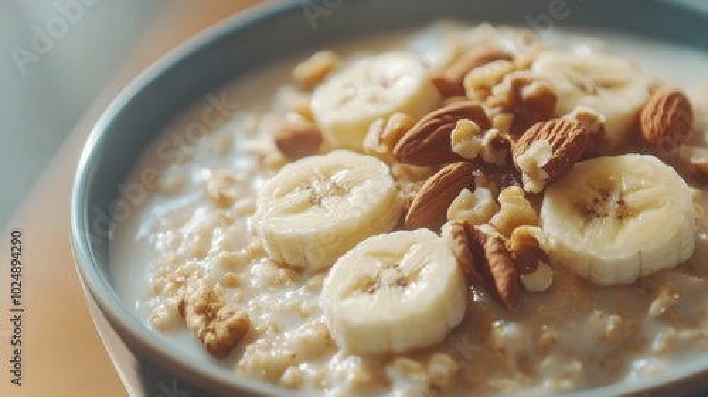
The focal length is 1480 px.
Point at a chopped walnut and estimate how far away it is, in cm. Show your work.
Location: (213, 318)
Opposite edges: (186, 284), (234, 346)
Size in the image = √((234 - 186)² + (346 - 284)²) = 78 px
True size ≈ 1.6 cm
Depth = focal length · true size / size in the image = 1480 · 1.6 / 78 = 30.4 cm
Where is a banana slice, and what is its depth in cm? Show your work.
Location: (619, 219)
Opposite edges: (541, 223), (693, 214)
Size in the image = √((693 - 541)² + (223 - 214)²) = 152 px
True size ≈ 3.1 cm
Depth = focal length · true size / size in the image = 1480 · 3.1 / 152 = 30.2 cm
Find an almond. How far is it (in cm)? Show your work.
Location: (438, 135)
Opposite edges: (400, 160), (480, 105)
Size in the image = √((480 - 400)² + (160 - 105)²) = 97 px
True size ≈ 2.1 cm
Depth = focal length · true size / size in the image = 1480 · 2.1 / 97 = 32.0 cm
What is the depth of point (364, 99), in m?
0.355
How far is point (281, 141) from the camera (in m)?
0.350
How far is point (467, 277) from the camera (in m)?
0.298
